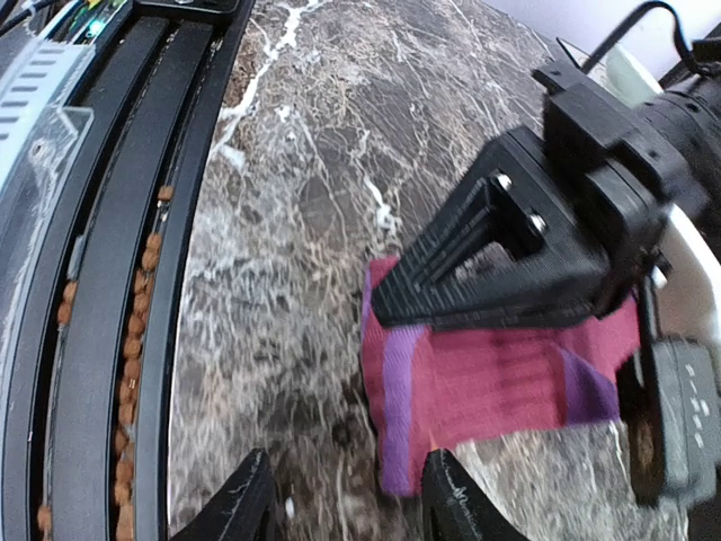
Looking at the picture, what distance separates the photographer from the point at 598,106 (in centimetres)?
9.3

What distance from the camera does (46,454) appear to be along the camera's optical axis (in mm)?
91

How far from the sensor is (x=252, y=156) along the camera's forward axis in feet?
0.55

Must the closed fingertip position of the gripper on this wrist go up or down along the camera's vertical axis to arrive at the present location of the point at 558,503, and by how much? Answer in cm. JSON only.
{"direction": "down", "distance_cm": 6.3}

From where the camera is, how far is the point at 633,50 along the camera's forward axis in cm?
48.4

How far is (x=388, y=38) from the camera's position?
0.846 ft

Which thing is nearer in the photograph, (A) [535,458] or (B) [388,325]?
(B) [388,325]

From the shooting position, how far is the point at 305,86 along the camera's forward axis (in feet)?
0.66

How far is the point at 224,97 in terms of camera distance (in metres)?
0.18

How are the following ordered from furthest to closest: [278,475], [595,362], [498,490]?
[595,362], [498,490], [278,475]

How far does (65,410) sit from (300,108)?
0.17 m

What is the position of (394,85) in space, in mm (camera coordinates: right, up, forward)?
(29, 121, 231)

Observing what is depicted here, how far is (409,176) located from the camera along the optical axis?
0.20m

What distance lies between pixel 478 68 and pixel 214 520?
350mm

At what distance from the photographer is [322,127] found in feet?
0.62

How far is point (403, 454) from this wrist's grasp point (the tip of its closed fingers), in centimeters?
2.4

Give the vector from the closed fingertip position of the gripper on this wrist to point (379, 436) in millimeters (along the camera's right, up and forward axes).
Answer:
(10, -10, 41)

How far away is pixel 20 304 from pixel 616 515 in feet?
1.01

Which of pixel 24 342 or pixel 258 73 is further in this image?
pixel 258 73

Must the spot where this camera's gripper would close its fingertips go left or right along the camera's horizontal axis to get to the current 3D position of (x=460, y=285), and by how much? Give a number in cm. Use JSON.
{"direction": "right", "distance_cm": 3.5}

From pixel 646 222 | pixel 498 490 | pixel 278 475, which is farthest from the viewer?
pixel 498 490

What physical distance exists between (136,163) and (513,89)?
12.06 inches

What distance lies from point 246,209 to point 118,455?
0.11 metres

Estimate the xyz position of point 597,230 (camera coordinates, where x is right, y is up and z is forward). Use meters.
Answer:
(0.074, 0.012, 0.099)

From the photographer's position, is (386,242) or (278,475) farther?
(386,242)

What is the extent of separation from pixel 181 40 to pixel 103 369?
0.606 ft

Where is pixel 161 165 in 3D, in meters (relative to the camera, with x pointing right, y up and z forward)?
(-0.081, 0.046, 0.149)
